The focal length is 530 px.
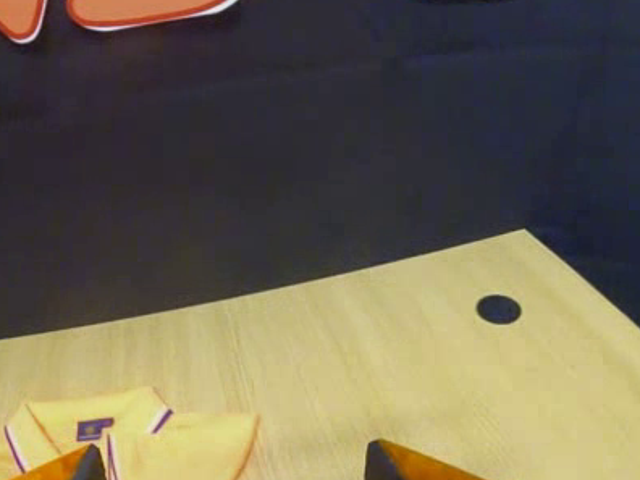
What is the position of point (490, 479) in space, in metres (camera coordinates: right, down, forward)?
(0.148, 0.216, 0.366)

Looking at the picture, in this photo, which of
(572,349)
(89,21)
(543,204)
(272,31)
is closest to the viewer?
(89,21)

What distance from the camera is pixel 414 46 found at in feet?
1.554

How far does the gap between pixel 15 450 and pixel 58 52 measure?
421 mm

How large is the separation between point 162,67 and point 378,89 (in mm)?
210

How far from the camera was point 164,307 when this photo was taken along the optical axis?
596 millimetres

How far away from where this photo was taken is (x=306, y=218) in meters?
0.570

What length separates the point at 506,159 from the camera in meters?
0.593

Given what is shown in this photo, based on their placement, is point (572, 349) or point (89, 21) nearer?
point (89, 21)

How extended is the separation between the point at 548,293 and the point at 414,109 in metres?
0.286

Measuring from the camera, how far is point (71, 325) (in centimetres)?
57.4

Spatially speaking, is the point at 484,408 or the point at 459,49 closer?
the point at 484,408

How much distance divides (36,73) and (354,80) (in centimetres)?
29.8

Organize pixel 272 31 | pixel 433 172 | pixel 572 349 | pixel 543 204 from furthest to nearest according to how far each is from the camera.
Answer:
pixel 543 204, pixel 433 172, pixel 572 349, pixel 272 31

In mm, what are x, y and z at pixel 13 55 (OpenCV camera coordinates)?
(-260, -187, 370)

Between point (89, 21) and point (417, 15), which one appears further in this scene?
point (417, 15)

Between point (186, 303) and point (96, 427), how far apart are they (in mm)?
212

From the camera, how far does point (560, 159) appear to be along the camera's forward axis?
2.014ft

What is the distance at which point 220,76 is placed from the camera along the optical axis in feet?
1.451

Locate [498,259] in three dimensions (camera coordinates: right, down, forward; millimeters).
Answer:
(233, 28, 644)

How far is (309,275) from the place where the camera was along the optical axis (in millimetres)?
624

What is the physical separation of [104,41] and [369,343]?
41.8 cm

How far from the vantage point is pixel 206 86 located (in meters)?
0.445
